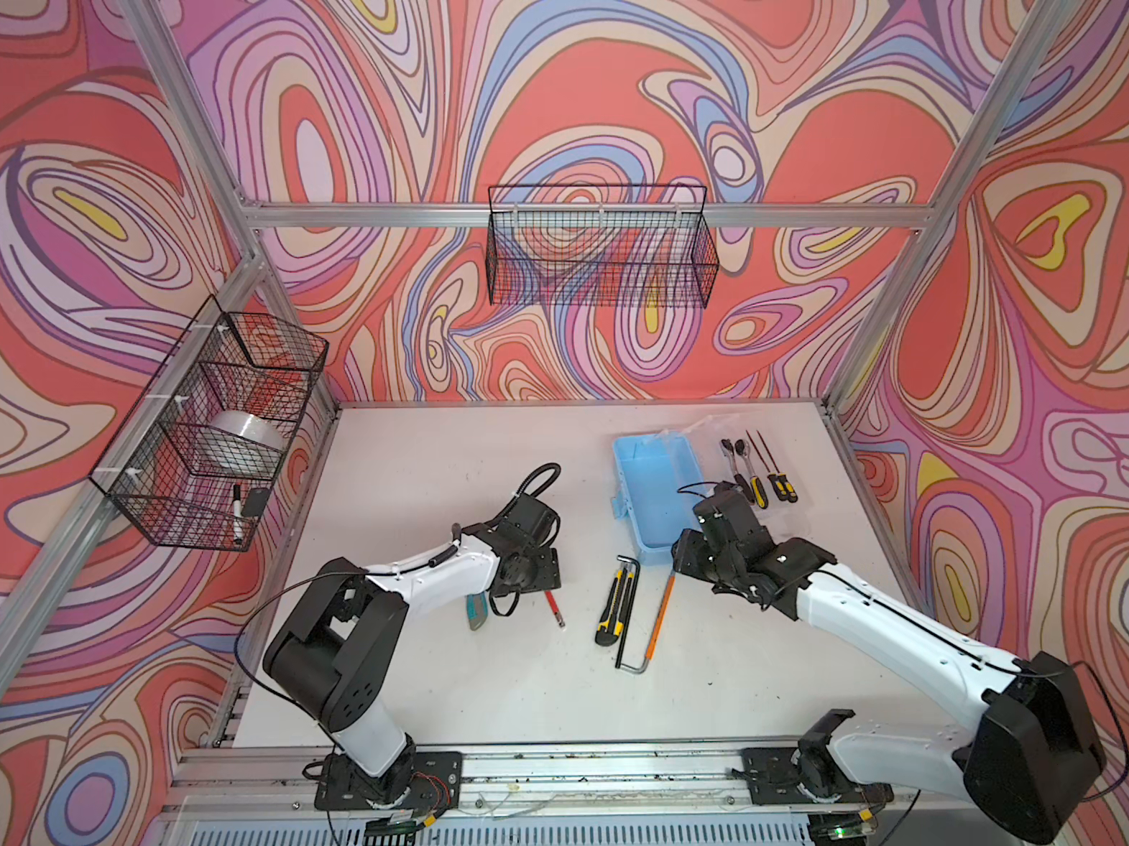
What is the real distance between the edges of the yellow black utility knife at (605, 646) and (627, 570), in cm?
13.8
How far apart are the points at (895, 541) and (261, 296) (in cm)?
133.6
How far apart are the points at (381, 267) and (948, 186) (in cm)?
100.8
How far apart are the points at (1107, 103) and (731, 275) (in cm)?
52.5
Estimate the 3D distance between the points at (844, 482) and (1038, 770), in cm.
77.3
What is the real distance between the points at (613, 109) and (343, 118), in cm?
42.2
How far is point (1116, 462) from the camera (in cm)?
63.5
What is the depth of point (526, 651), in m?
0.878
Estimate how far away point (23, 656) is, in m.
0.515
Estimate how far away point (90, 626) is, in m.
0.623
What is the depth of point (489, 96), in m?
0.810
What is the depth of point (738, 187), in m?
0.919
